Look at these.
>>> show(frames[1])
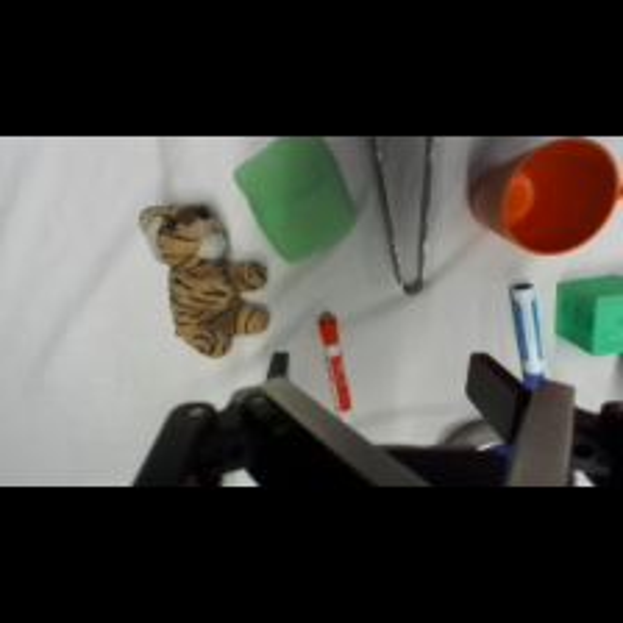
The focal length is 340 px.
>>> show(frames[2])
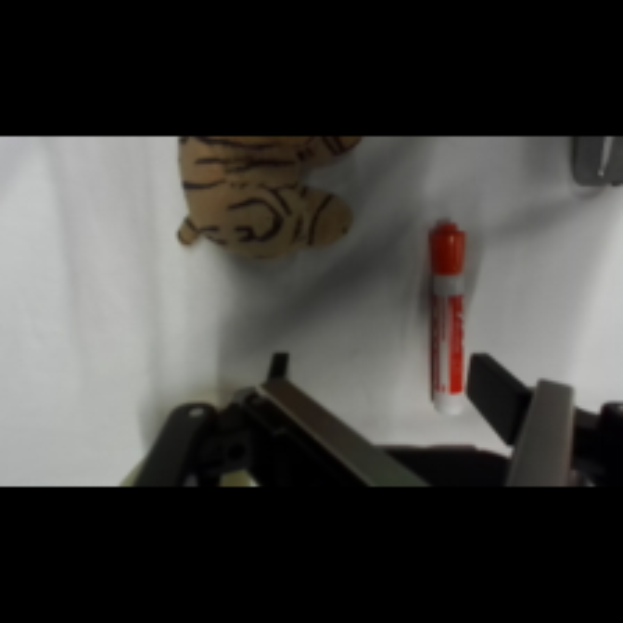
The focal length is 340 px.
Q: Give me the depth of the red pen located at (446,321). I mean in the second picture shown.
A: Approx. 8.3 inches
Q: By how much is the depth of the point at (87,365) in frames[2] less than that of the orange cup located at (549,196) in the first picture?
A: 2.8 inches
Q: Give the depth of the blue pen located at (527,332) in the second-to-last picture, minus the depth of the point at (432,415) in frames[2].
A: 4.0 inches
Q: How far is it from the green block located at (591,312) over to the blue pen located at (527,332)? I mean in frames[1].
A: Approx. 2.1 inches
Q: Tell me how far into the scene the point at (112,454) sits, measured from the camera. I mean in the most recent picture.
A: Approx. 9.5 inches
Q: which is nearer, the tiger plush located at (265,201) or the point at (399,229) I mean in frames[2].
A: The tiger plush located at (265,201)
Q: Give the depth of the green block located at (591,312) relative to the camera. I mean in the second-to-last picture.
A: Approx. 12.0 inches
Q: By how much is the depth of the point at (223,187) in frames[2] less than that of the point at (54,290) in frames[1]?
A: 8.1 inches
